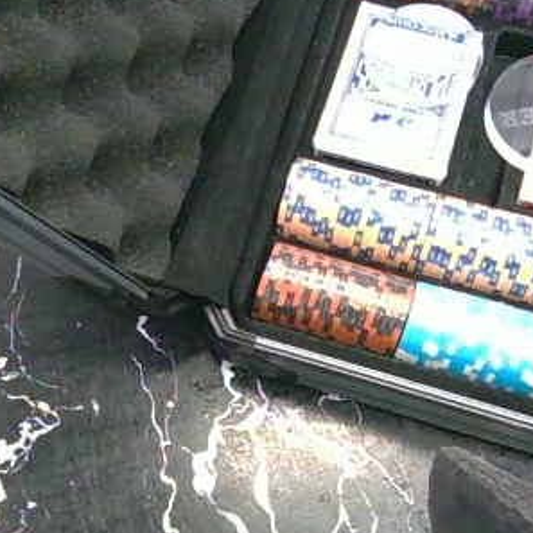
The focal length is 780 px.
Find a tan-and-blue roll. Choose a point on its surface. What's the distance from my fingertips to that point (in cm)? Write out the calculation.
Where the fingertips would meet: pixel (195, 460), depth: about 14.9 cm
Tan-and-blue roll: pixel (478, 248), depth: about 34.7 cm
Ahead = object depth - fingertip depth = 34.7 - 14.9 = 19.8 cm
Right of the fingertips: about 12.3 cm
Down from the fingertips: about -7.1 cm
Distance = sqrt(ahead^2 + right^2 + down^2) = sqrt(19.8^2 + 12.3^2 + (-7.1)^2) = 24.4 cm
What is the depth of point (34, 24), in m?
0.293
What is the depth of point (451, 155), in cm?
38.1
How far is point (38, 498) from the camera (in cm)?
37.7
